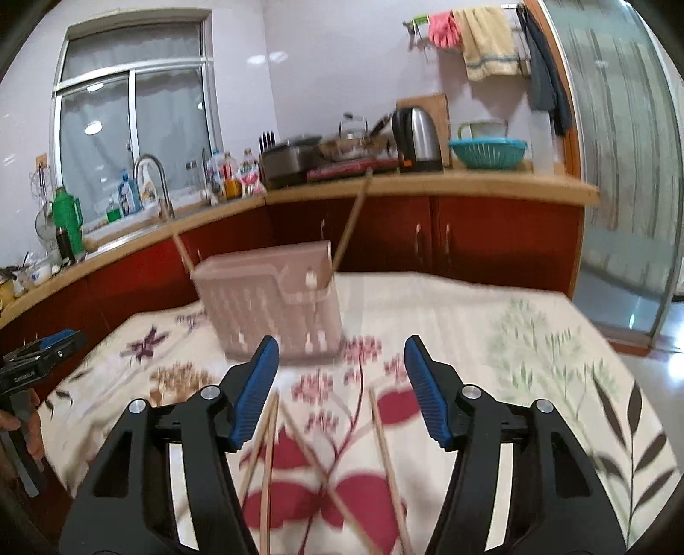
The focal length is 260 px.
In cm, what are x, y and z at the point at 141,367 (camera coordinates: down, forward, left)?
(16.6, 35.1, 36.2)

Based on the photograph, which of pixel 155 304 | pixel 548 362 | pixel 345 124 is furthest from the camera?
pixel 345 124

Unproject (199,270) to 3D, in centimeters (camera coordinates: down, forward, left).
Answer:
(-0.7, 32.8, 19.9)

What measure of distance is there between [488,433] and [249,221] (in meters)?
1.081

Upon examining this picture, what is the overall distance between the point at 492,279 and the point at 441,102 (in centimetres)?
81.8

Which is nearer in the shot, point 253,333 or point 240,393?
point 240,393

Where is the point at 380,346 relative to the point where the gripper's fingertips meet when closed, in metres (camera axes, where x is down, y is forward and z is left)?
(0.062, 0.224, -0.051)

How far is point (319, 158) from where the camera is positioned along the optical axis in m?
1.129

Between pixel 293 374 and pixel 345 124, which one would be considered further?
pixel 345 124

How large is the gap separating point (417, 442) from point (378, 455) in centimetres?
3.9

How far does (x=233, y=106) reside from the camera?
1.341 meters

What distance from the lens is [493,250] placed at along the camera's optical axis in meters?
0.551

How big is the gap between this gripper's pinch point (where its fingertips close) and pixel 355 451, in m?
0.153

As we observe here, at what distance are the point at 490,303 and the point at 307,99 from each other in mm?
1572

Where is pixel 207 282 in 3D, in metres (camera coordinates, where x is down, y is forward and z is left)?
(0.010, 0.303, 0.171)

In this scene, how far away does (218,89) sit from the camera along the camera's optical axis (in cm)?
122.6

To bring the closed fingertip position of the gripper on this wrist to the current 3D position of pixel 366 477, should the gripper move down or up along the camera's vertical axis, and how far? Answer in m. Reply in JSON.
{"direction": "down", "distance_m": 0.141}

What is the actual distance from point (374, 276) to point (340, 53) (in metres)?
1.328

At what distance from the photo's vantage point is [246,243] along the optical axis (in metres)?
1.020

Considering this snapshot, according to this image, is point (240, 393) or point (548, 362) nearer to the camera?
point (240, 393)

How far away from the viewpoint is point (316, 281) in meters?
0.342

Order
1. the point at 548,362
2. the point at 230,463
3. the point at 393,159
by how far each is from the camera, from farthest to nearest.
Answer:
the point at 393,159 → the point at 548,362 → the point at 230,463

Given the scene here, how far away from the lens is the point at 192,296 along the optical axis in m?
0.860

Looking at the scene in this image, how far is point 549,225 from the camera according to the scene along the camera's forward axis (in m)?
0.433

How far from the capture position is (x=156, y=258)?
0.738 meters

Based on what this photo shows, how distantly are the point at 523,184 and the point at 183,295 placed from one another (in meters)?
1.070

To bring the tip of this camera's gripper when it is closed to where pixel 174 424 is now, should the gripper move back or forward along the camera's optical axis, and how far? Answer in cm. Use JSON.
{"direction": "back", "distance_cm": 6.8}
